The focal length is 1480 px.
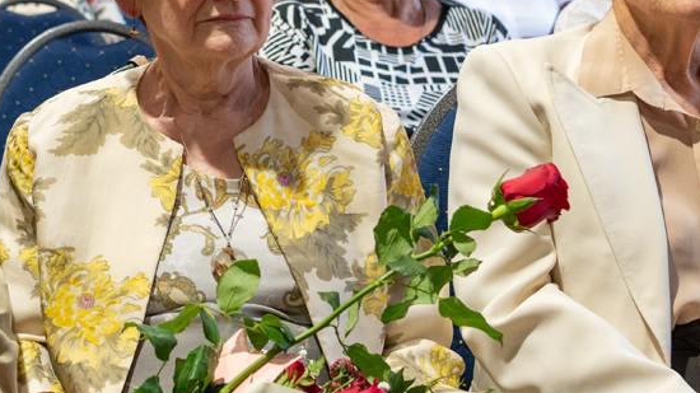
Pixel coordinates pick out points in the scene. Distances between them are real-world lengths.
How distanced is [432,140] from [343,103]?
0.34 metres

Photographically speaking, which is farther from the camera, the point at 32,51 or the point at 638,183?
the point at 32,51

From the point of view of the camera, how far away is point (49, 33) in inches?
115

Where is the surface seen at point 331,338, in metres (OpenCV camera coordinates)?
(-0.03, 0.19, 1.96)

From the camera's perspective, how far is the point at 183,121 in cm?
204

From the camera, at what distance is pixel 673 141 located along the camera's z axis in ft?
7.18

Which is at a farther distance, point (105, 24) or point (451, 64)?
point (451, 64)

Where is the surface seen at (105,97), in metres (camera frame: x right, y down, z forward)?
(-0.34, -0.14, 2.04)

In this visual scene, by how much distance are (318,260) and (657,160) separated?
1.79ft

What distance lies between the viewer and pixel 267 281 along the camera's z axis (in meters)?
1.95

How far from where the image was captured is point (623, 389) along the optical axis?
1974 millimetres

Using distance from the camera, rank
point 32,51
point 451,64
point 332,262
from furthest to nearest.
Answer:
point 451,64 → point 32,51 → point 332,262

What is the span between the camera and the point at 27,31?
11.9ft

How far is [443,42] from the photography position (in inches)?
143

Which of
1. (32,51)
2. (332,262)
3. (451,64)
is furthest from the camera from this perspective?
(451,64)

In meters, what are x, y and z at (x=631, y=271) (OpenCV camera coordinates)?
(0.38, 0.10, 2.06)

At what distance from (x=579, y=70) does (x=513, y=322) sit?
1.35 feet

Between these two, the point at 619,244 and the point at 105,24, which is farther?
the point at 105,24

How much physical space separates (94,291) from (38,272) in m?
0.10

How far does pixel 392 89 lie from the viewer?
3.46 metres

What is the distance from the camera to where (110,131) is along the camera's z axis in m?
2.00

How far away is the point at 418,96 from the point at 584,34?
120 centimetres

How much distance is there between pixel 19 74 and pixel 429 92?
100 cm
